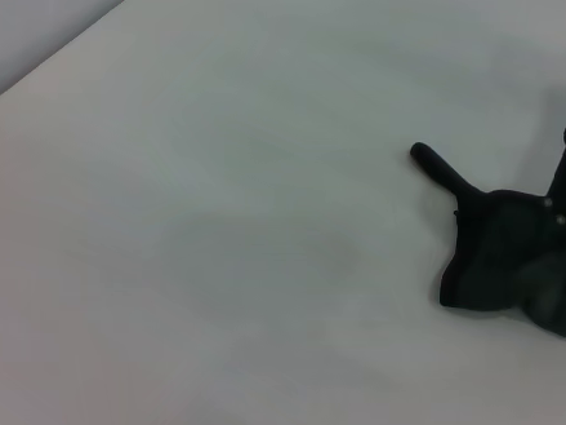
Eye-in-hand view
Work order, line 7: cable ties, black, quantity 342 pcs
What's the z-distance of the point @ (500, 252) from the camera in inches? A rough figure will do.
Around 17 inches.
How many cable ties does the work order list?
342 pcs
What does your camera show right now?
I see a mostly bare, pale surface with a black object partly in view at the right edge.
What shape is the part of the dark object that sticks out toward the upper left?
It is a narrow prong with a rounded tip.
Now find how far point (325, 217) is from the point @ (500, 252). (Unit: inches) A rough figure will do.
Straight line: 4 inches.
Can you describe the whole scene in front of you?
A plain, pale surface fills nearly all of the view, with soft, faint shadows on it. A black object with a slim projecting part comes in from the right and is cut off by the edge of the picture. A greyish strip crosses the top left corner, beyond the edge of the surface.
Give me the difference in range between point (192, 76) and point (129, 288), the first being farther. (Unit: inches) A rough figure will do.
Approximately 5 inches.
